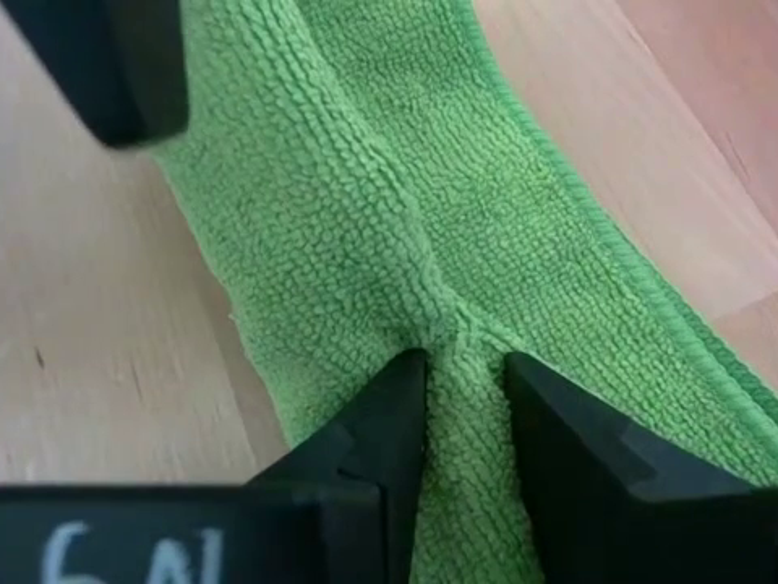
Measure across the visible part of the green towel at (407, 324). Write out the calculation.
Physical size ≈ 8.1 cm
Edge pixels: (282, 425), (585, 183)
Size in pixels = √((585 - 282)² + (425 - 183)²) = 388 px
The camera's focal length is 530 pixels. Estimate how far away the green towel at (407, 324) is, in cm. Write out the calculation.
Distance = focal length × physical size / size in pixels = 530 × 8.1 / 388 = 11.1 cm
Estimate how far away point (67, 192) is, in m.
0.10
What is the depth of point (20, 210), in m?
0.10
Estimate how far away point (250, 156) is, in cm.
10.3
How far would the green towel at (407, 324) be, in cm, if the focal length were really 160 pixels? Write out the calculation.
Distance = focal length × physical size / size in pixels = 160 × 8.1 / 388 = 3.3 cm
